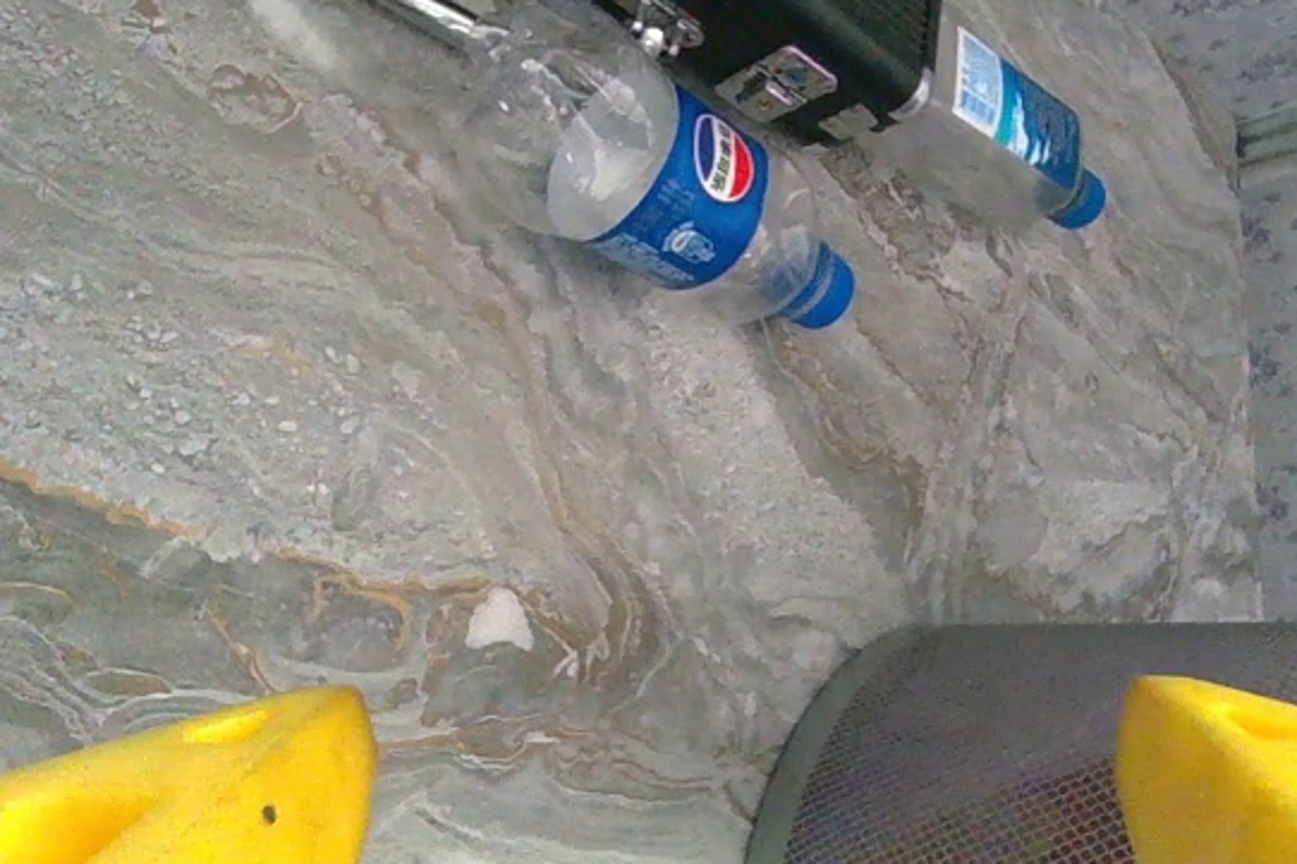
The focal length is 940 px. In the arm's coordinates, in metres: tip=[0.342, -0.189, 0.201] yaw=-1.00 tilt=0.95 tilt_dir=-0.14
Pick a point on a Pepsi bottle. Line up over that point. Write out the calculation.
Pepsi bottle: pixel (656, 178)
Spot straight below the gripper: (227, 647)
Offset right in the picture ≈ 0.081 m
Offset up in the picture ≈ 0.126 m
Picture right, in the arm's axes = (cos(yaw), sin(yaw)) = (cos(-1.00), sin(-1.00)) = (0.540, -0.841)
Picture up, in the arm's axes = (-sin(yaw), cos(yaw)) = (0.841, 0.540)
Move = offset right × picture right + offset up × picture up = 0.081 × (0.540, -0.841) + 0.126 × (0.841, 0.540) = (0.150, 0.000) m
New position = tip + move = (0.342, -0.189) + (0.150, 0.000) = (0.492, -0.189) m
Distance to move = √(0.150² + 0.000²) = 0.150 m
Already lined up (within 0.02 m)? 0.150 ≥ 0.02, so no
